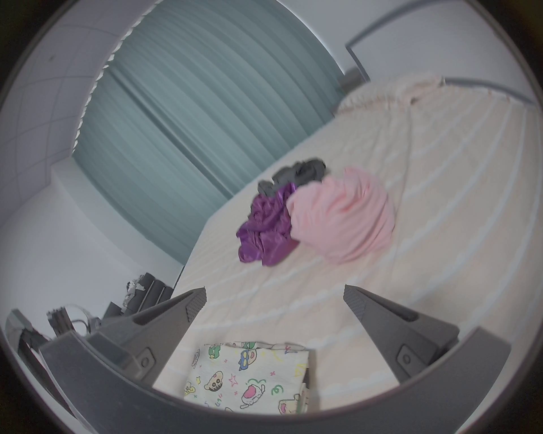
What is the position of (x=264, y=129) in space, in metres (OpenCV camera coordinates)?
(-0.068, -0.839, 1.268)

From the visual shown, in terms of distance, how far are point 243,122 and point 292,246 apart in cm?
133.7

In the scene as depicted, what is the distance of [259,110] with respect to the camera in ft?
3.85

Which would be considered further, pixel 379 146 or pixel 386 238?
pixel 379 146

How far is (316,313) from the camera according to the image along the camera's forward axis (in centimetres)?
21.0

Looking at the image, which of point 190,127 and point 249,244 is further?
point 190,127

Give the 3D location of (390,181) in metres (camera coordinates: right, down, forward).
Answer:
(0.267, -0.081, 0.268)

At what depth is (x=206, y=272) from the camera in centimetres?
59.4

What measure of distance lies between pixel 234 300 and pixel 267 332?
0.505 ft

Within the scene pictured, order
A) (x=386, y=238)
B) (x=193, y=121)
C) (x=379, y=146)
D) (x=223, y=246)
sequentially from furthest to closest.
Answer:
(x=193, y=121) > (x=223, y=246) > (x=379, y=146) > (x=386, y=238)

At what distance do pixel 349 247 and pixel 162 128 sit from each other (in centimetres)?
182.3

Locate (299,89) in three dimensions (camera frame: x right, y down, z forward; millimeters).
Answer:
(262, -1203, 1093)

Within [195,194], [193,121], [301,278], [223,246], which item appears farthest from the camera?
[195,194]

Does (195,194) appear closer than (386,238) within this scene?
No

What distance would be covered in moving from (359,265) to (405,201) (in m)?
0.15

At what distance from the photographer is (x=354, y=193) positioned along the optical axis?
210 millimetres

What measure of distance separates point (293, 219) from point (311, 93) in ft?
4.81

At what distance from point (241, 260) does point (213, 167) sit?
4.166 ft

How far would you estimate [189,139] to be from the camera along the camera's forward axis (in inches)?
48.98

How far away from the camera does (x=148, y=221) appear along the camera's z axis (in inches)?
67.74

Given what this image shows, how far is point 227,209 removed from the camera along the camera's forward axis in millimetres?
1121

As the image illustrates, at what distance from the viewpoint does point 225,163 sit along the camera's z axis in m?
1.41

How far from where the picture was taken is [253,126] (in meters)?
1.25
